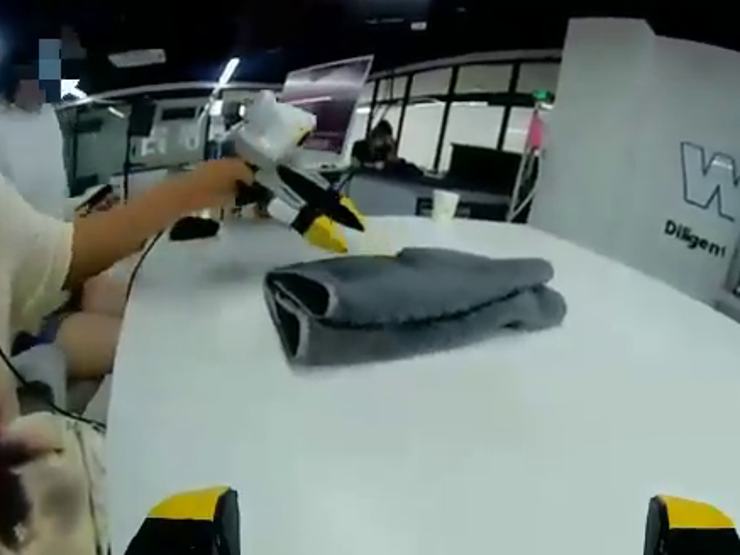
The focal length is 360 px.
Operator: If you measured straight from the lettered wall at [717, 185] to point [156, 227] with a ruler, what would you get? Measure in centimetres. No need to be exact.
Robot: About 288 centimetres apart.
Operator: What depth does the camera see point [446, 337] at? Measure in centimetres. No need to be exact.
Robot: The camera is 32 centimetres from point [446, 337].
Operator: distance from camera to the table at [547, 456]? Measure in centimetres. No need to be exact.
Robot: 19 centimetres, roughly.
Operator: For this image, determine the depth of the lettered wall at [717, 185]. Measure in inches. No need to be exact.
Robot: Depth: 60 inches.
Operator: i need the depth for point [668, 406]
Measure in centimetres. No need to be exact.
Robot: I'd estimate 24 centimetres.
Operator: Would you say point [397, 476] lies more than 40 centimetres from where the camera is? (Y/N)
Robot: N
